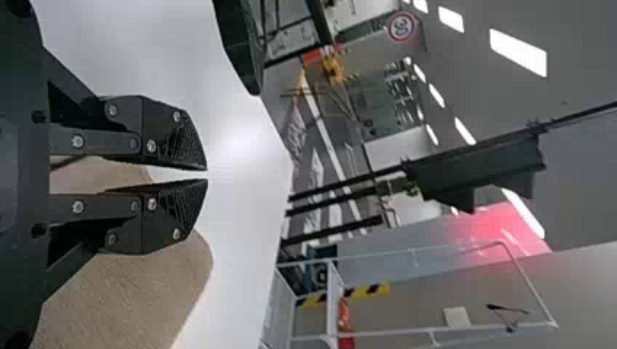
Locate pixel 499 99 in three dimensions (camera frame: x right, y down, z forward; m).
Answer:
(2.744, -1.084, 4.614)

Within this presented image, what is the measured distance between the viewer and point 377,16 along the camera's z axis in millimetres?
6295

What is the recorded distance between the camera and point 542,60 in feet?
11.38

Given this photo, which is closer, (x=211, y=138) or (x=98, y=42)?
(x=98, y=42)

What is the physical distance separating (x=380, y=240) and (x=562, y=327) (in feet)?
4.09

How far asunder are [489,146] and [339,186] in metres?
0.95

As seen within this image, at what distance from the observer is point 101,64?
323 mm

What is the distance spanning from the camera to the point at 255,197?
575mm

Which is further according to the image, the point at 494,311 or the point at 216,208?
the point at 494,311

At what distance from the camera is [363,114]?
339.80 inches

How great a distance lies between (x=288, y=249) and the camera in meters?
2.68

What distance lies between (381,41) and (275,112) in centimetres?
437.5

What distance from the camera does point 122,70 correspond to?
35.2 centimetres

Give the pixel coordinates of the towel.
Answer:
(146,291)

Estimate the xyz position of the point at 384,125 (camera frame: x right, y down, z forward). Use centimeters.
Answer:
(197.4, -130.8, 871.2)

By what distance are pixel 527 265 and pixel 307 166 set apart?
2653mm

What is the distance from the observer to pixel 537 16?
3476 millimetres

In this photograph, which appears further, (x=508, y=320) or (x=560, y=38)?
(x=560, y=38)
